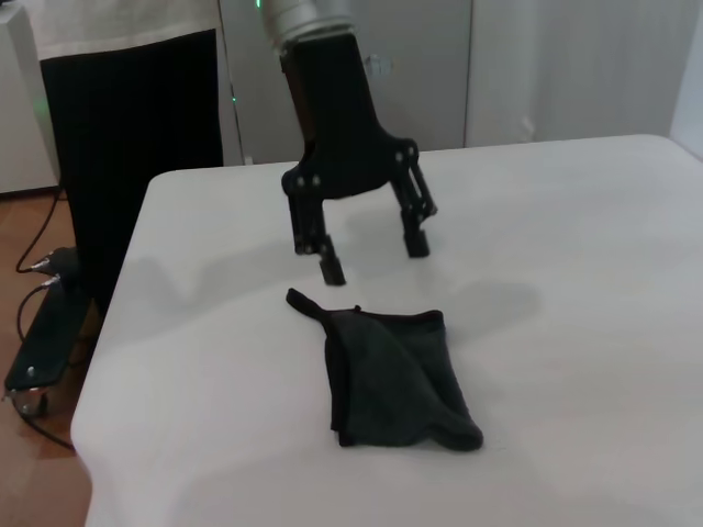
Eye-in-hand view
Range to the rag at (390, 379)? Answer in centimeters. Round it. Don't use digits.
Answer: Forty-one centimetres.
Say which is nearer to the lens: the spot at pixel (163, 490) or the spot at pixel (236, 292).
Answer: The spot at pixel (163, 490).
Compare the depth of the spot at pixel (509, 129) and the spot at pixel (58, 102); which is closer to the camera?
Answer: The spot at pixel (58, 102).
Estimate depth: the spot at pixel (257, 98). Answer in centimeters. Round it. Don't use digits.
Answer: One hundred sixty-six centimetres.
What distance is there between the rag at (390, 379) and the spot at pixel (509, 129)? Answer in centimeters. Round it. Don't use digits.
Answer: One hundred thirty-two centimetres.
